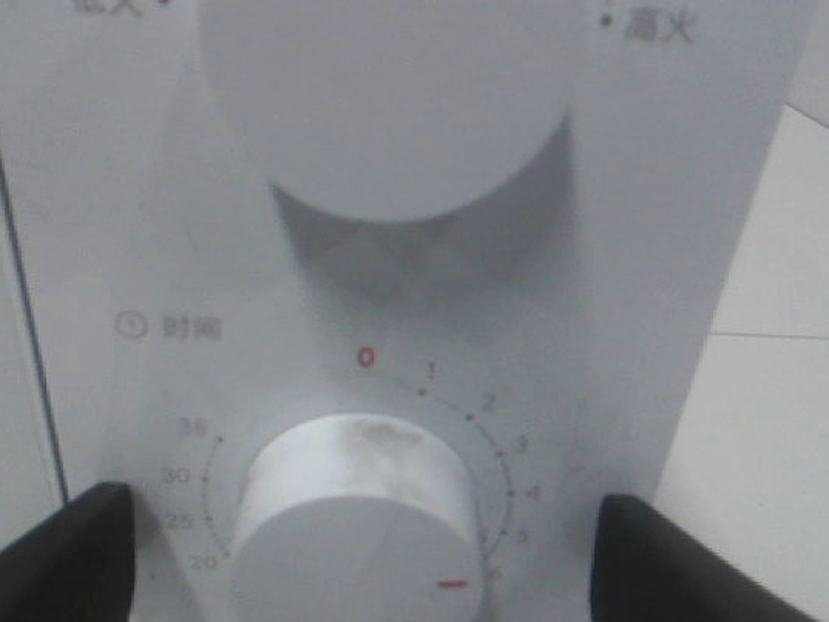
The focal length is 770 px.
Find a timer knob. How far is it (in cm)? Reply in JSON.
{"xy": [358, 559], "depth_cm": 10.6}
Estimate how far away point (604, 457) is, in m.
0.117
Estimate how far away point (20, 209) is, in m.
0.098
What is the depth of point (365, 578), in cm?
10.7
